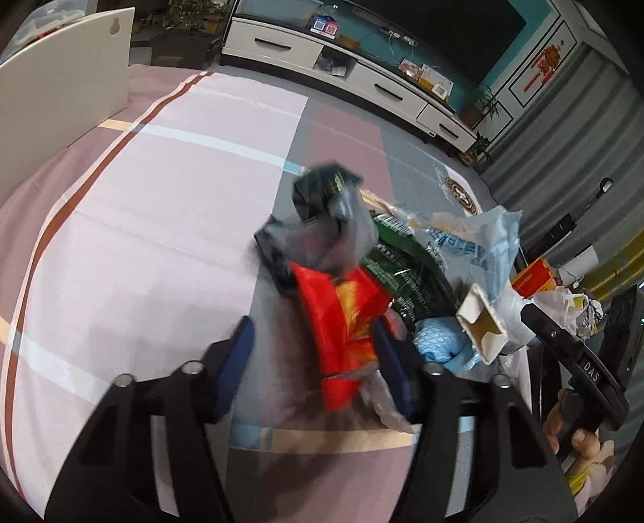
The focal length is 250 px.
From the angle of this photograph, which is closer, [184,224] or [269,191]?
[184,224]

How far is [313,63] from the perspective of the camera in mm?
1215

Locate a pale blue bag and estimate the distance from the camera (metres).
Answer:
(475, 246), 0.117 metres

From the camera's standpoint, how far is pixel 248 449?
3.80 inches

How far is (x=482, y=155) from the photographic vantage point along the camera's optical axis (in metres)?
1.971

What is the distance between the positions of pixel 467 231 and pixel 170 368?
0.579 ft

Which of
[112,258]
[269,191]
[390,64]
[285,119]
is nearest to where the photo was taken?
[112,258]

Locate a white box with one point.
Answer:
[65,101]

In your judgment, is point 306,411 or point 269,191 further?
point 269,191

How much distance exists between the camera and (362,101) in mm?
1471

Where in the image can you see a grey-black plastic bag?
[322, 225]

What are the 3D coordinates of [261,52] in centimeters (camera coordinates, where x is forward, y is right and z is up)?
(113.1, -31.2, 128.9)

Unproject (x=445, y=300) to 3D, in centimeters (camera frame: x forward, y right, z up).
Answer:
(15.1, 9.2, -2.9)

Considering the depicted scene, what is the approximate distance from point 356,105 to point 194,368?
1.860 m

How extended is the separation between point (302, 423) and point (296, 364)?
0.036 metres

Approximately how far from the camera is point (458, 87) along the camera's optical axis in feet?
4.722

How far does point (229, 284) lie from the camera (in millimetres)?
139

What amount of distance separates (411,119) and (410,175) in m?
1.667

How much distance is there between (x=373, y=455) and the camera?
115 millimetres

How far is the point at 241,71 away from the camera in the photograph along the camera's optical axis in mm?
1212

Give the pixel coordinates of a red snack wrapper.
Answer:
(342,314)

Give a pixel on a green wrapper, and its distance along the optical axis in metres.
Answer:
(407, 270), 0.173 metres
